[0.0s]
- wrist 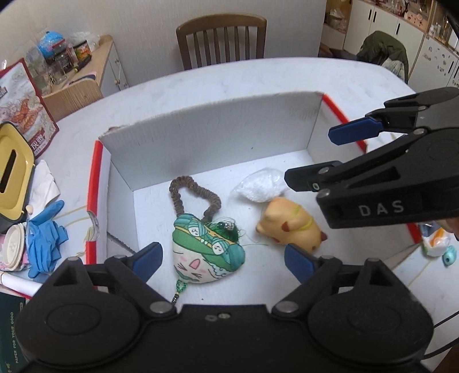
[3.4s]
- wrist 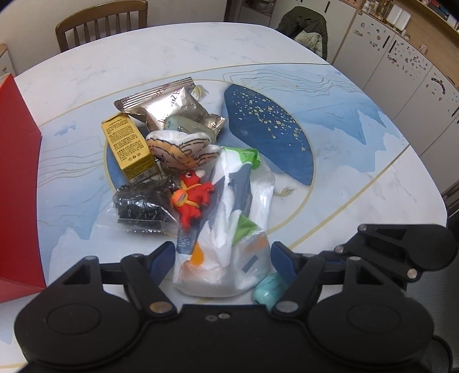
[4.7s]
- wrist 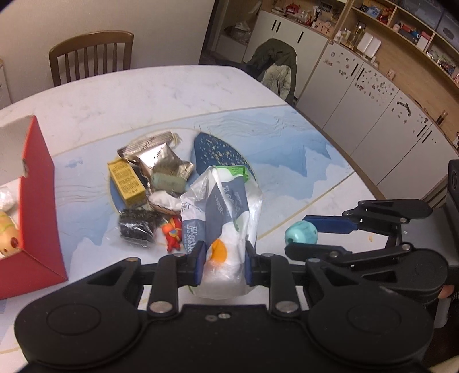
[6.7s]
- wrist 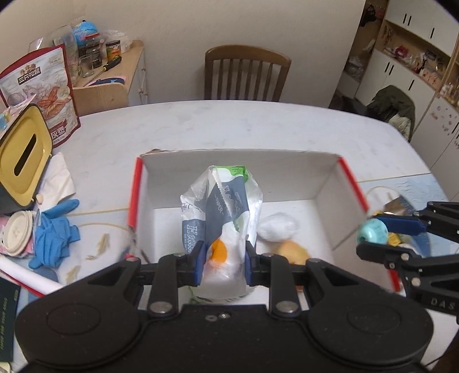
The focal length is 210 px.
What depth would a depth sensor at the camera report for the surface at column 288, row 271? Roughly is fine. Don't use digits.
eighty-four millimetres

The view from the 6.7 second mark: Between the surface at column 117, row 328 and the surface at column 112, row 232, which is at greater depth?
the surface at column 112, row 232

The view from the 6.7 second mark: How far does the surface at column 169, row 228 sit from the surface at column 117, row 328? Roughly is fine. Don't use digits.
two hundred fifty millimetres

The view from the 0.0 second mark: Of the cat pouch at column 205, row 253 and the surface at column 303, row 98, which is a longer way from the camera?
the surface at column 303, row 98

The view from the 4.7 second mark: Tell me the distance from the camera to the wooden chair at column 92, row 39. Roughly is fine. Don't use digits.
six hundred fifty-eight millimetres

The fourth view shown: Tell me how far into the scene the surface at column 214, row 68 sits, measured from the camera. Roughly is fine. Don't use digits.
nine hundred thirteen millimetres

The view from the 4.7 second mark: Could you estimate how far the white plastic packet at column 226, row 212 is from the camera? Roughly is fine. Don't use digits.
one hundred forty-eight millimetres

